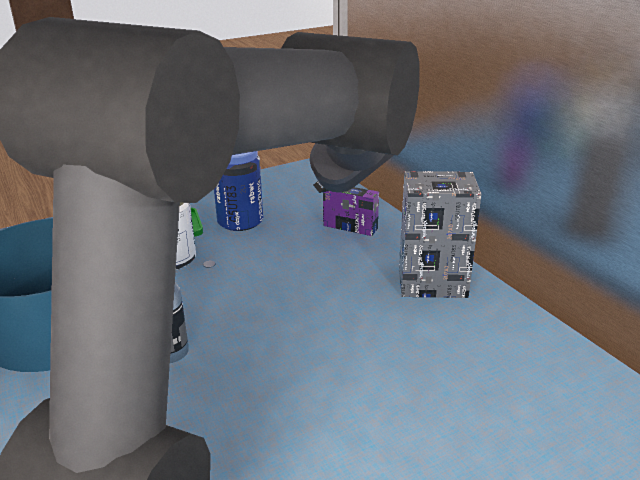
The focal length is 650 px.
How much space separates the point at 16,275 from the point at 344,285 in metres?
0.473

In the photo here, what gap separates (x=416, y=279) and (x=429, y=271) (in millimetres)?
22

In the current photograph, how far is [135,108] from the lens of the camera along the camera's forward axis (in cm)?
33.5

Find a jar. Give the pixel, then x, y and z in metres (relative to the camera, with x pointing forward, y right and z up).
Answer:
(240, 193), at (1.087, -0.132, 0.077)

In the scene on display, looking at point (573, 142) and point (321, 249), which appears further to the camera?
point (321, 249)

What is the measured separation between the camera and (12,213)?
272.5 centimetres

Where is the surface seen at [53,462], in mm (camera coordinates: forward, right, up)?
(420, -171, -143)

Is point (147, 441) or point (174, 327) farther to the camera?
point (174, 327)

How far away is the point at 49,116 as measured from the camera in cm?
35.8

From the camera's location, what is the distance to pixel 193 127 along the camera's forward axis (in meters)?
0.376

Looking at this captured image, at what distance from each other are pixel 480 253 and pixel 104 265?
2.804ft

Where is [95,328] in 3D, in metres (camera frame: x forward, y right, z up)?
(0.391, -0.134, -0.053)

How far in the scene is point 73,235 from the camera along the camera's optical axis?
381mm

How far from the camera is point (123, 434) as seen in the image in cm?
41.2

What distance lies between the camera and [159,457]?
0.414 metres

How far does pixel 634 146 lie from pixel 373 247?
16.55 inches

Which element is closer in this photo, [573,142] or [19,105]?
[19,105]

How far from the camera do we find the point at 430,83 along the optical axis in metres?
1.137
